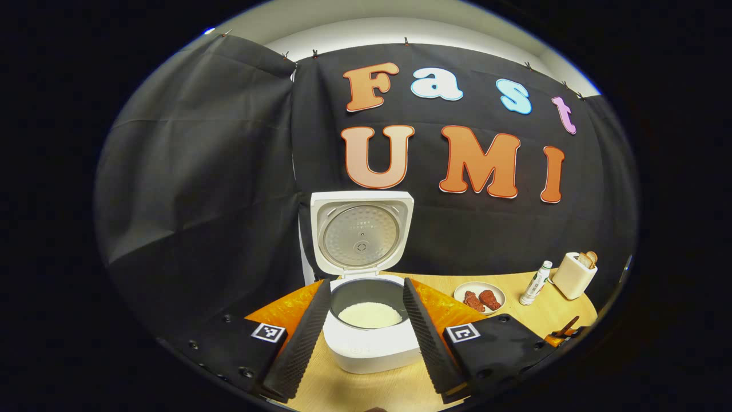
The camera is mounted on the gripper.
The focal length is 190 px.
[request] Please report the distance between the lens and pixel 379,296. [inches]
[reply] 18.5 in
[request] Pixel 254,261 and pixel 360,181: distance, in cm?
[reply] 63.0 cm
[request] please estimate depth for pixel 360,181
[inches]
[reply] 32.2 in
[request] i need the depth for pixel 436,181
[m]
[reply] 0.687 m
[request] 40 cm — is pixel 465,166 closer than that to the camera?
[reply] nope
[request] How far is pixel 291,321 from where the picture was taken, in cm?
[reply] 8.0 cm
